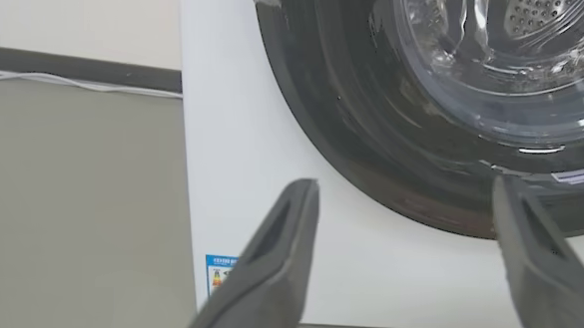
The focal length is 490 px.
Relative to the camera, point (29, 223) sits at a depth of 75.4 cm.
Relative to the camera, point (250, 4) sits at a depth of 38.2 cm.
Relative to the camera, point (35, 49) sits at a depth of 110.3 cm.
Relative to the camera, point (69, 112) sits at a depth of 97.0 cm.
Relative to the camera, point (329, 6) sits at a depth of 36.2 cm.
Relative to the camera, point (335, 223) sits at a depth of 51.1 cm.
